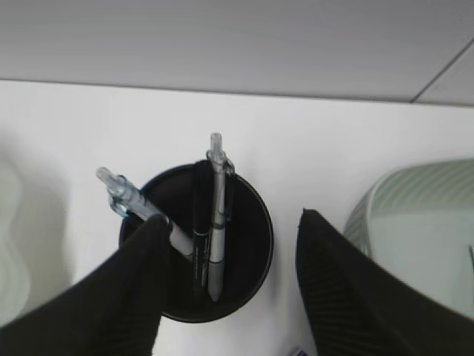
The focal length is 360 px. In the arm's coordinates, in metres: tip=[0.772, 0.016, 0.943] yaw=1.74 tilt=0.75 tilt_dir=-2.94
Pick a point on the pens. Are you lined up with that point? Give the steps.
Pens: pixel (215, 216)
Going straight down, the gripper lands at: (236, 262)
Offset right in the picture ≈ -0.011 m
Offset up in the picture ≈ 0.023 m
Picture right, in the arm's axes = (cos(yaw), sin(yaw)) = (cos(1.74), sin(1.74)) = (-0.168, 0.986)
Picture up, in the arm's axes = (-sin(yaw), cos(yaw)) = (-0.986, -0.168)
Move = offset right × picture right + offset up × picture up = -0.011 × (-0.168, 0.986) + 0.023 × (-0.986, -0.168) = (-0.021, -0.015) m
Goal = tip + move = (0.772, 0.016) + (-0.021, -0.015) = (0.751, 0.001) m
Distance to move = √((-0.021)² + (-0.015)²) = 0.026 m
Lined up (within 0.02 m)? 0.026 ≥ 0.02, so no
